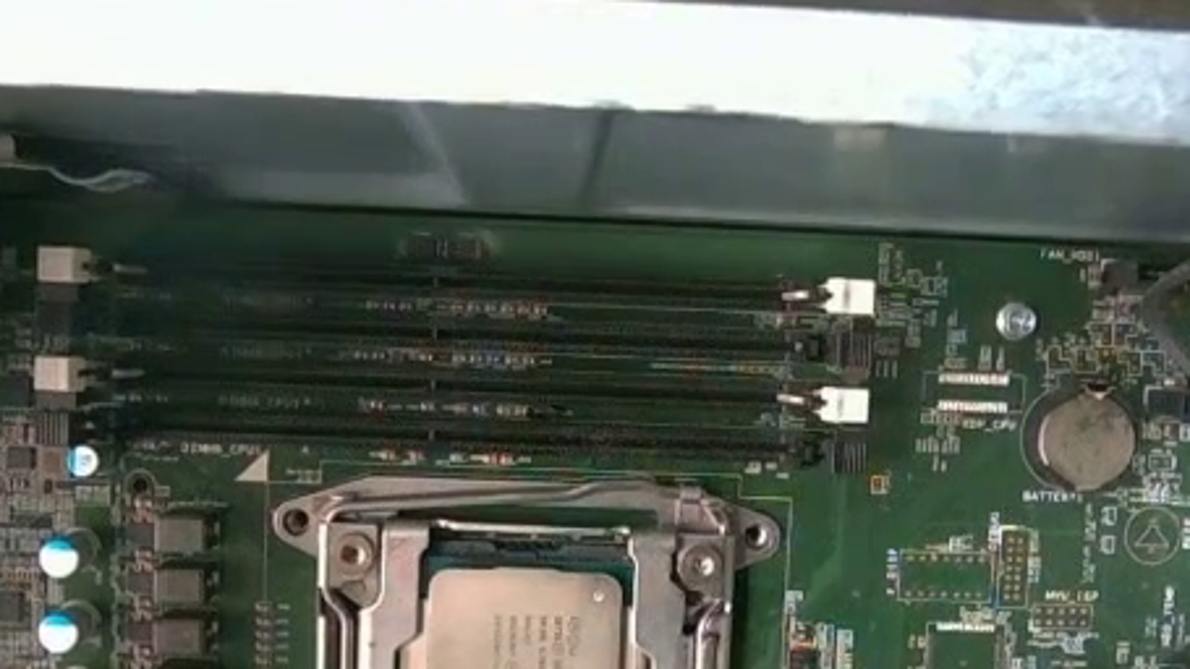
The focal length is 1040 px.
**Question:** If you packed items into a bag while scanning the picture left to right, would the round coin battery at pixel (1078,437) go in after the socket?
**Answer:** yes

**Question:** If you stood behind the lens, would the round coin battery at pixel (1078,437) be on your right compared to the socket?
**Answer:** yes

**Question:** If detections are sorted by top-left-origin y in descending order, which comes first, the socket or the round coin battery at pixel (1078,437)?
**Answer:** the socket

